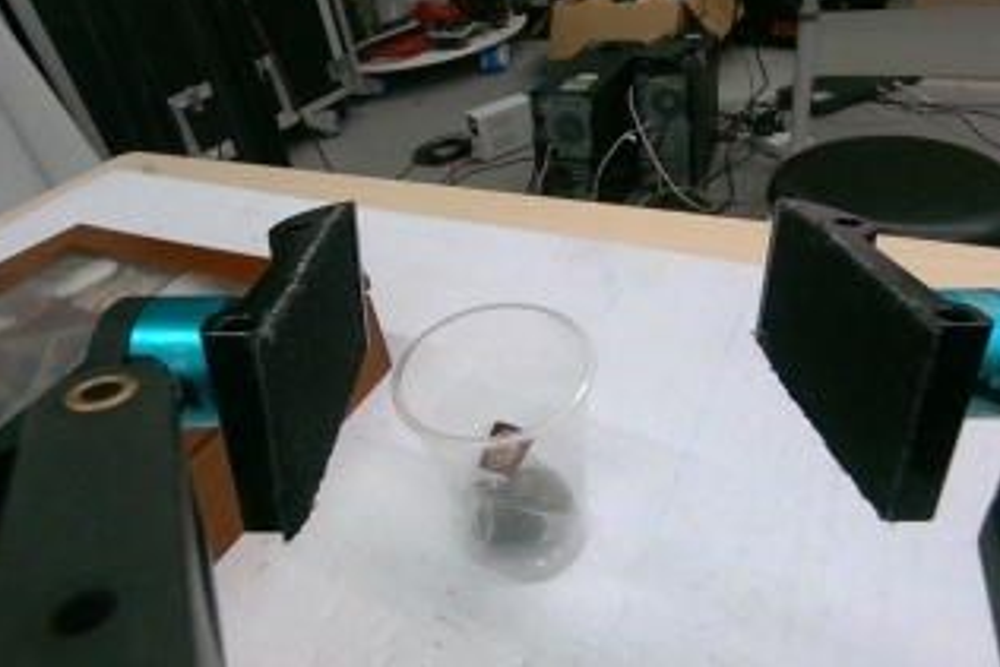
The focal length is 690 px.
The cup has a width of 56 millimetres.
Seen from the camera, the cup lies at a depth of 273 millimetres.
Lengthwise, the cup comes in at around 101 millimetres.
